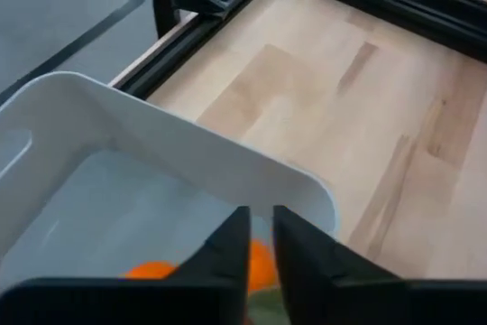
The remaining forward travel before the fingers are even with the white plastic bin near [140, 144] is 0.113 m.
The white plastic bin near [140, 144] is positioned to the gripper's left.
